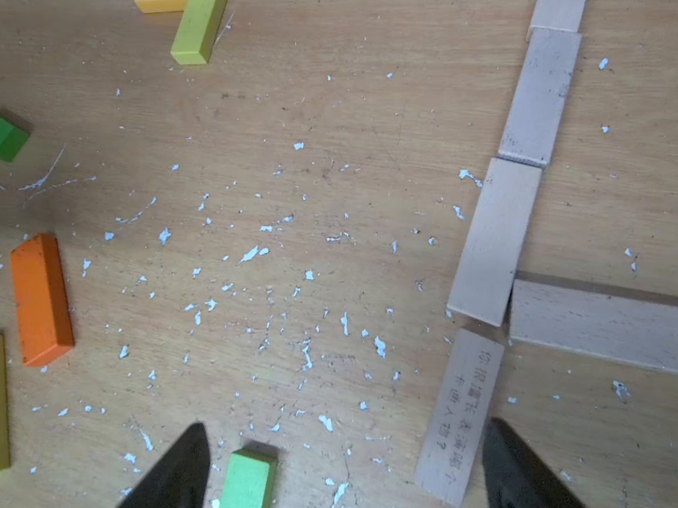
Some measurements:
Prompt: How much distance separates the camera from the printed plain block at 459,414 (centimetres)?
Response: 20.3

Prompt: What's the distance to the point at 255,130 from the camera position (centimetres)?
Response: 29.3

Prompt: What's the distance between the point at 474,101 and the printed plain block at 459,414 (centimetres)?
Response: 18.3

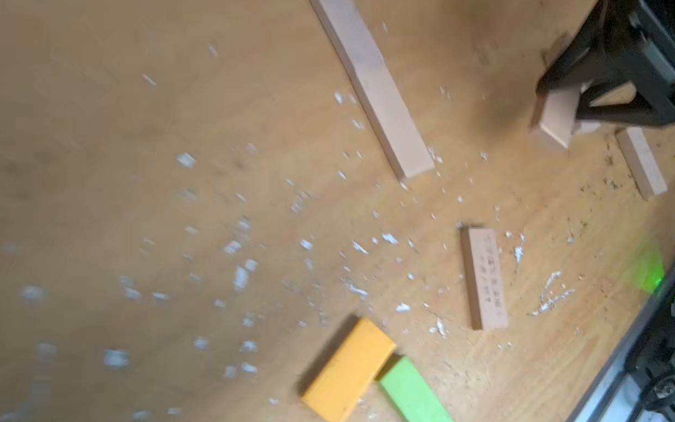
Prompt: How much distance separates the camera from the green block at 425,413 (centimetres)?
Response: 23.2

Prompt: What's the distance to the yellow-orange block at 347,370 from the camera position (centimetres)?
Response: 23.1

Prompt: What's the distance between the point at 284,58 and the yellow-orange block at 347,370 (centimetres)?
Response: 22.4

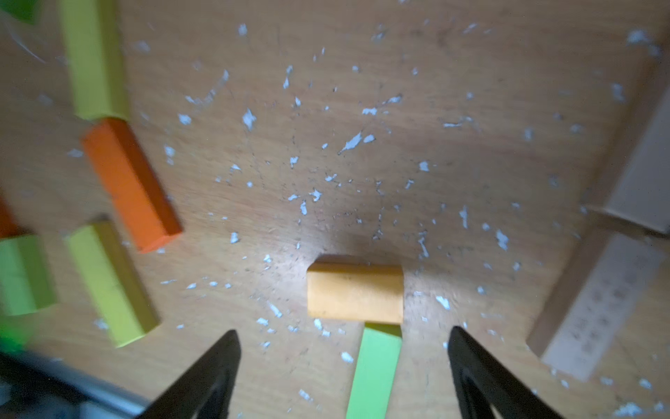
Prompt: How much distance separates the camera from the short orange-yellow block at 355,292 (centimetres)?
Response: 14.2

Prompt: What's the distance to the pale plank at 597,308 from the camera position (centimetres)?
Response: 12.2

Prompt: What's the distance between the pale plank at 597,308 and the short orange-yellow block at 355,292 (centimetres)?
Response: 12.7

